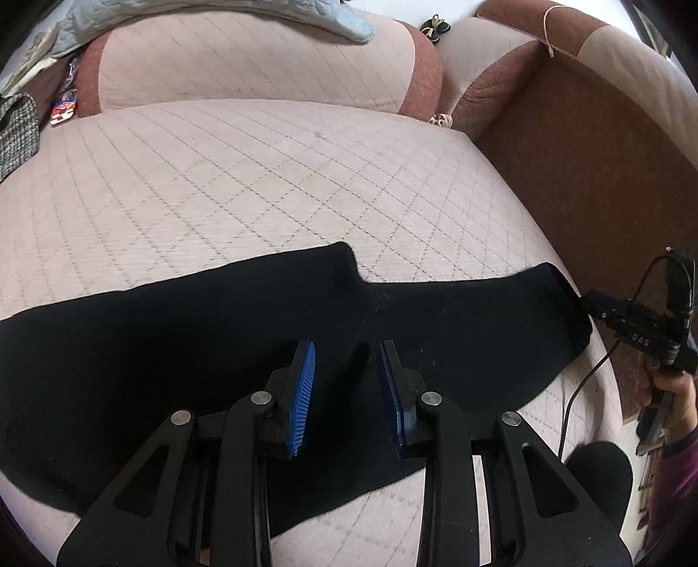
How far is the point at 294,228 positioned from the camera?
216mm

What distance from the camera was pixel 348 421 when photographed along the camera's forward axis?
0.461ft

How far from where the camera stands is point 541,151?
1.304 feet

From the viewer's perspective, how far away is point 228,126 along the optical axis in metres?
0.277

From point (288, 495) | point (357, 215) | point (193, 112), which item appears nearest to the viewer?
point (288, 495)

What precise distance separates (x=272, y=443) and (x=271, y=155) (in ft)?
0.907

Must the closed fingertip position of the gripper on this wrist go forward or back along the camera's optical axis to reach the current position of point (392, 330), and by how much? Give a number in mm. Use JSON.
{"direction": "forward", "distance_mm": 46}

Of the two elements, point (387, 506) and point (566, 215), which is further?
point (566, 215)

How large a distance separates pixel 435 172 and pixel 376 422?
0.329 meters

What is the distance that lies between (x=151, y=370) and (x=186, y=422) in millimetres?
79

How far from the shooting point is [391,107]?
441 mm

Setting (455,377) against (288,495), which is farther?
(455,377)

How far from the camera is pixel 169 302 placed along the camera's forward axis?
139 mm

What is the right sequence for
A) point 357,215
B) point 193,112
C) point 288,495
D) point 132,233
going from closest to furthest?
point 288,495 < point 132,233 < point 357,215 < point 193,112

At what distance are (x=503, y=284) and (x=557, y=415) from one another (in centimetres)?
15.6

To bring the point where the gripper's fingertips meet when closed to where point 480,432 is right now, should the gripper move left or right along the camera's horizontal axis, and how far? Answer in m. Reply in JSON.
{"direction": "right", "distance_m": 0.043}

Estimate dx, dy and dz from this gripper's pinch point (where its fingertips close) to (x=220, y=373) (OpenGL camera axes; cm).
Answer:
(-6.9, -1.3, -0.1)

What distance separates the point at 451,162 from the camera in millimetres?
384

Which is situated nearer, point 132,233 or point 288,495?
point 288,495

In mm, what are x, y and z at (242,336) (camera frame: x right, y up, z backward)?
(-59, -28, -144)

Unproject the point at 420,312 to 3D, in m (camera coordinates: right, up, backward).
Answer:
(0.054, -0.018, -0.190)

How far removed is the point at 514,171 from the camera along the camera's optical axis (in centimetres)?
46.6

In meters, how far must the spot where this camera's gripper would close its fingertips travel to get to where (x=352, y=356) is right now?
0.030

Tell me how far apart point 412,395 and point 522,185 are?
0.566 metres

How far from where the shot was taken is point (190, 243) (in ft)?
0.591

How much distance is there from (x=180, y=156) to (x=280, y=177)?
0.121 metres

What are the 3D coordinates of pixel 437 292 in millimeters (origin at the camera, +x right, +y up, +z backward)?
(72, -4, -203)
